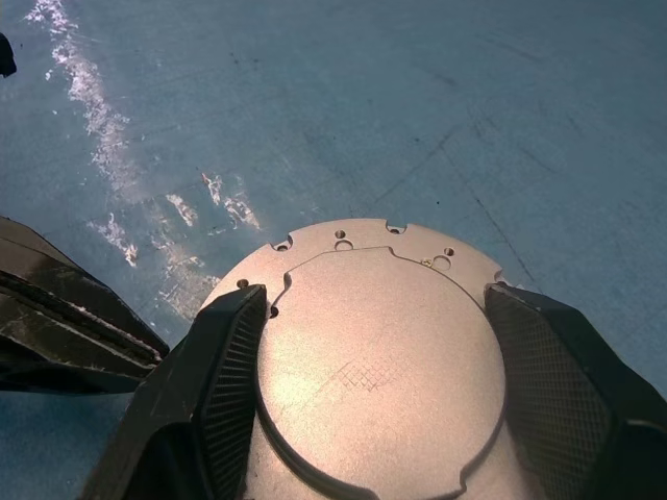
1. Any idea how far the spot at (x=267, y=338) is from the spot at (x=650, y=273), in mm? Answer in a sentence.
The spot at (x=650, y=273) lies at a distance from the spot at (x=267, y=338) of about 162 mm.
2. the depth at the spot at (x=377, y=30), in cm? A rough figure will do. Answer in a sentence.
In this image, the depth of the spot at (x=377, y=30) is roughly 25 cm.
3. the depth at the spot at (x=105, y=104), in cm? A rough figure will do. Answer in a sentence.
From where the picture was taken, the spot at (x=105, y=104) is about 20 cm away.
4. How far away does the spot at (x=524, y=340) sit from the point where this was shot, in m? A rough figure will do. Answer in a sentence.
The depth of the spot at (x=524, y=340) is 0.09 m.
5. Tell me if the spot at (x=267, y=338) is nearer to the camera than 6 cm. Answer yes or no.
no
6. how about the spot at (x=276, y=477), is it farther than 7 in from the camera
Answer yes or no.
no
